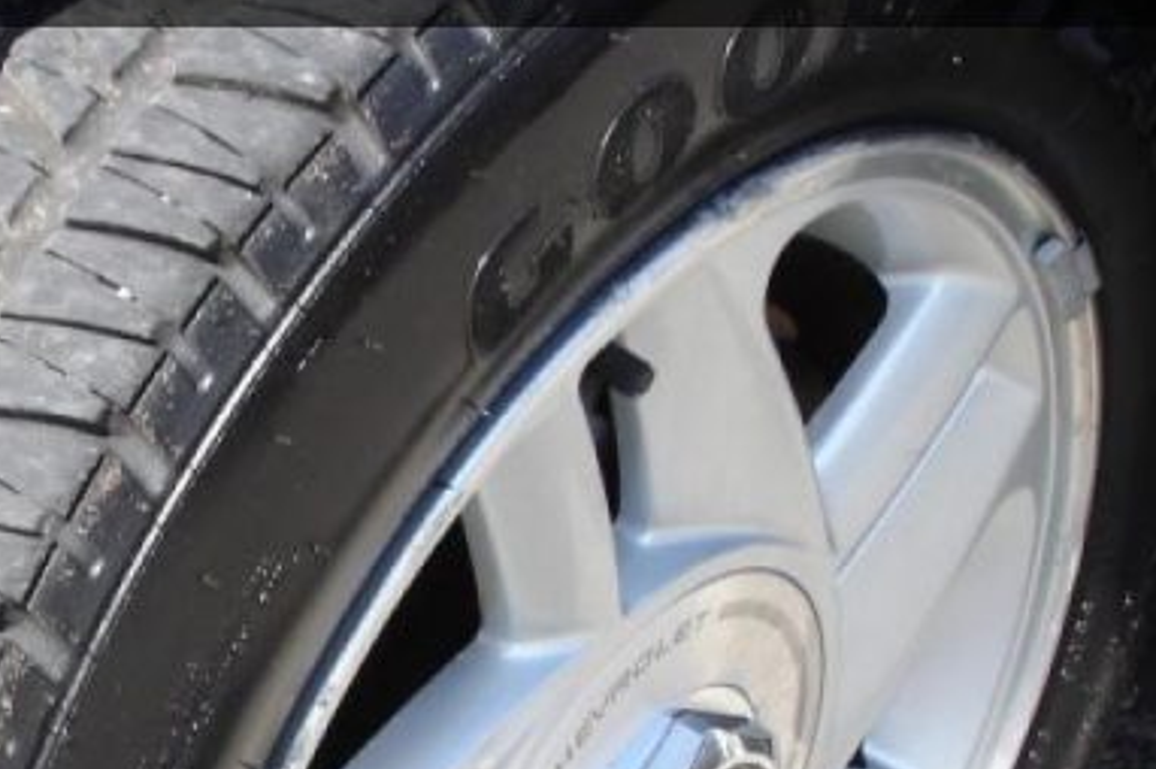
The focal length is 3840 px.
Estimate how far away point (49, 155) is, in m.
0.936
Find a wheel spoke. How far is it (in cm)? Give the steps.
Pixel: (921, 549)
Opposite edges: (821, 752), (1012, 376)
Size in the image = sqrt((1012 - 821)^2 + (752 - 376)^2) = 422 px
Real size ≈ 13.1 cm
Distance from the camera = focal length * real size / size in the image = 3840 * 13.1 / 422 = 119.2 cm
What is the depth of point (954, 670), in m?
1.283
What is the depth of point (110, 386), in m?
0.928
